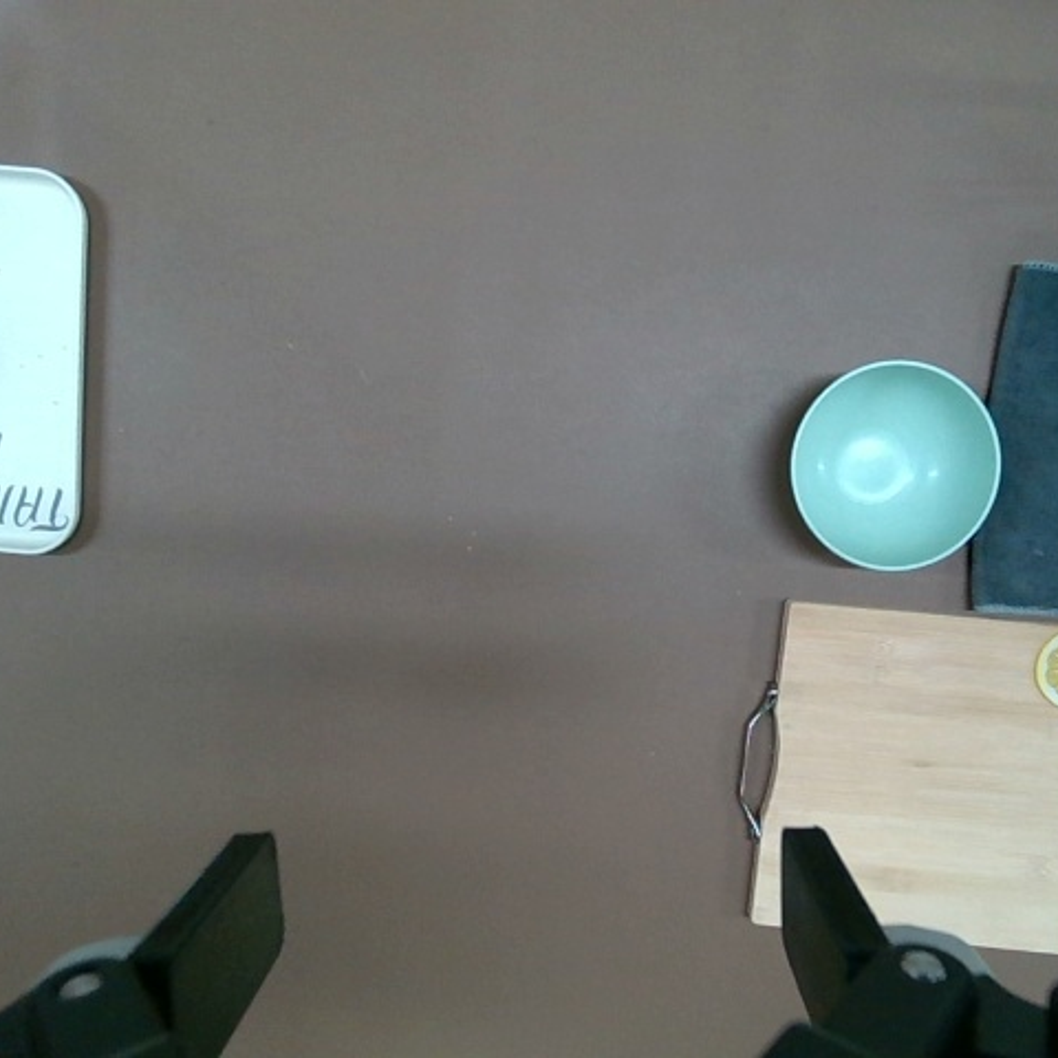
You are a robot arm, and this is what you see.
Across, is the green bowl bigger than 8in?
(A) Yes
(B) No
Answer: (B)
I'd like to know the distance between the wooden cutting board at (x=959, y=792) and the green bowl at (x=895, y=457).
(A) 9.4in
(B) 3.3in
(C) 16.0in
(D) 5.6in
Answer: (A)
